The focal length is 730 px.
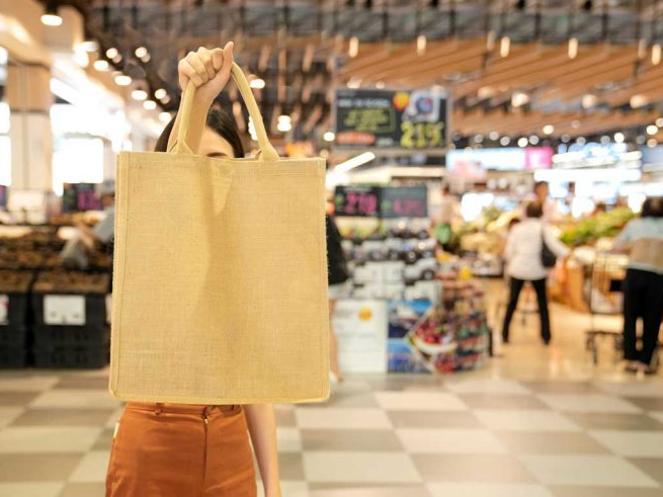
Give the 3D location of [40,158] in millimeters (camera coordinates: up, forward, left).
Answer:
(1502, 12202, 4841)

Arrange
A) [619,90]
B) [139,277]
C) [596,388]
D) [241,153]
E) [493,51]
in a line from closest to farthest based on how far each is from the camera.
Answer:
[139,277] → [241,153] → [596,388] → [493,51] → [619,90]

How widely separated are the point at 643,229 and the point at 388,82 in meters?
10.2

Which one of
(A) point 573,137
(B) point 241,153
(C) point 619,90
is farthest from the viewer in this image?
(A) point 573,137

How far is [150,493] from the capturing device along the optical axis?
1454 mm

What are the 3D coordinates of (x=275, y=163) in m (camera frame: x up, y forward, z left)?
(0.14, 1.17, 0.09)

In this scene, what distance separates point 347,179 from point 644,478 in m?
12.2

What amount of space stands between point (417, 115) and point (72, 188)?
6.30 m

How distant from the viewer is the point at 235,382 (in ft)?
3.89

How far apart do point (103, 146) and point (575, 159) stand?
17025 mm

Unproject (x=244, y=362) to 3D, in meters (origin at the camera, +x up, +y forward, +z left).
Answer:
(-0.19, 1.19, 0.14)

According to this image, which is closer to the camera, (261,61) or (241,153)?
(241,153)

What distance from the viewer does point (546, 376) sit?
21.9 ft

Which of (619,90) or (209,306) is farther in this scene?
(619,90)

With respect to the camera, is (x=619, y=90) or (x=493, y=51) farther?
(x=619, y=90)

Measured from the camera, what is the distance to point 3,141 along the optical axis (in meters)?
22.8

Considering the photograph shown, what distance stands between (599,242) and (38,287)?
23.3 ft

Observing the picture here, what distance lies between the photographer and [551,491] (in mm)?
3862

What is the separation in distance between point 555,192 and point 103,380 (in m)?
22.7

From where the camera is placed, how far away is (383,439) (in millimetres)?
4666

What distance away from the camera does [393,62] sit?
1360 centimetres

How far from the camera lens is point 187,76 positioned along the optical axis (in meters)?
1.26

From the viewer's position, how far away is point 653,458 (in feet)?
14.7
